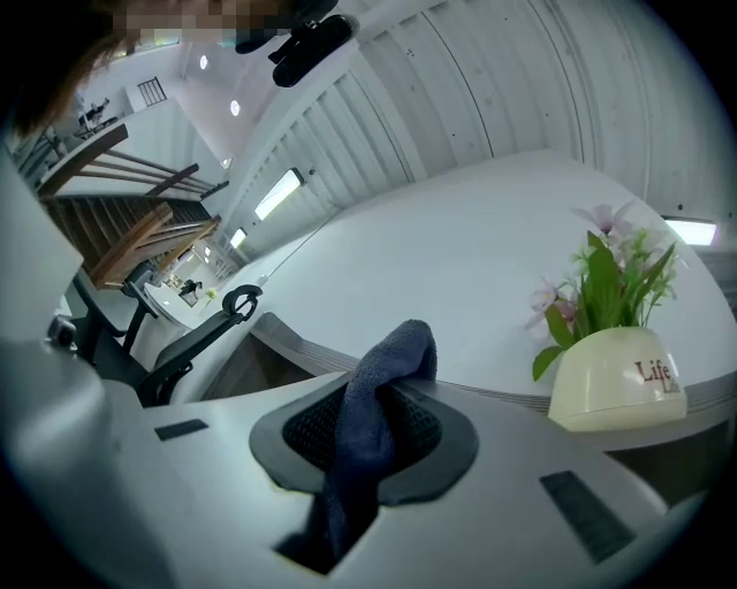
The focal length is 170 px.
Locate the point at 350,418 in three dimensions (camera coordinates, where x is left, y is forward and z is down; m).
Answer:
(0.009, 0.078, 0.066)

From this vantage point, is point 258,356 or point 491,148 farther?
point 491,148

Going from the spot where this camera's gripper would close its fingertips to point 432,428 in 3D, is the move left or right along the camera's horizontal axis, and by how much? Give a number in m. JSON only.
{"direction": "right", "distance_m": 0.033}

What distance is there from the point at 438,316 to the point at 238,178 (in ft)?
11.06

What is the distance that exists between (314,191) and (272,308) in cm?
168.7

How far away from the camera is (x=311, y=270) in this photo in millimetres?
836

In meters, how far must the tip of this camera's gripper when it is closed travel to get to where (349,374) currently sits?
0.01

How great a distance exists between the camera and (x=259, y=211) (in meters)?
2.08

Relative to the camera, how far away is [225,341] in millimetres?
767

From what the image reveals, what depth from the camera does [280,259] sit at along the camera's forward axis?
5.000 ft

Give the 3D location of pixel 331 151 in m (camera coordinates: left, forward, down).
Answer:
(0.376, 1.445, -1.373)

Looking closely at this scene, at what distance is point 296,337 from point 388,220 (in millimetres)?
701

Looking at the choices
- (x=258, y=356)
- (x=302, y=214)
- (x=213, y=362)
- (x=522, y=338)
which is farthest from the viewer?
(x=302, y=214)

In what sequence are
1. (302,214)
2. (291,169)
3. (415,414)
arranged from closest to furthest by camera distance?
1. (415,414)
2. (291,169)
3. (302,214)

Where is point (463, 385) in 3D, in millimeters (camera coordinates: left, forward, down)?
(-120, 191, 123)

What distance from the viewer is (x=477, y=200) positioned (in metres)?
0.57

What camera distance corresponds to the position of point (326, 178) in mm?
1683

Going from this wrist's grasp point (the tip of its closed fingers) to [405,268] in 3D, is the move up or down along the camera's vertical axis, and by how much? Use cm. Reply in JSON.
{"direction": "up", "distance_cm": 10.9}

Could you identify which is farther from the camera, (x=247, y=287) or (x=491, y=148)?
(x=491, y=148)

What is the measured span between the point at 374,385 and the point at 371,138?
1.78 m

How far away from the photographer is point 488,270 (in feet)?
1.02

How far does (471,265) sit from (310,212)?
88.02 inches

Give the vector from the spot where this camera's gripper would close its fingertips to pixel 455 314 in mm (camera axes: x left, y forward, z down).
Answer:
(-156, 176, -10)

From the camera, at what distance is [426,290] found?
361 millimetres

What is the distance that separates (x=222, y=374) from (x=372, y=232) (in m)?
0.77

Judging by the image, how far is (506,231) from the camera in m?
0.36

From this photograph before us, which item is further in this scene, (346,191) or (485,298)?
(346,191)
